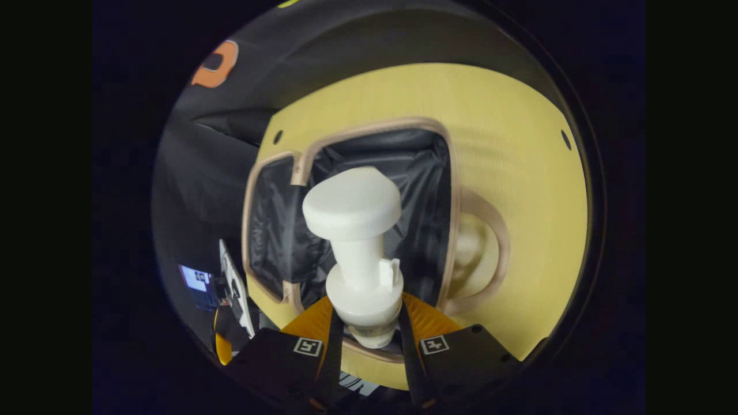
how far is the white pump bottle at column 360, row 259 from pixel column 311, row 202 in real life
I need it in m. About 0.032 m.
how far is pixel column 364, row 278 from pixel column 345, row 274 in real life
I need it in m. About 0.009 m.
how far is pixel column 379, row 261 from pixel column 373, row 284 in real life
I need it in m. About 0.016 m.
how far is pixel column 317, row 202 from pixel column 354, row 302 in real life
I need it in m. About 0.060 m.
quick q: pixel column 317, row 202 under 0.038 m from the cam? No.
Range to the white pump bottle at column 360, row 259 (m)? About 0.075 m.
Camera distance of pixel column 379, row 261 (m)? About 0.082 m.
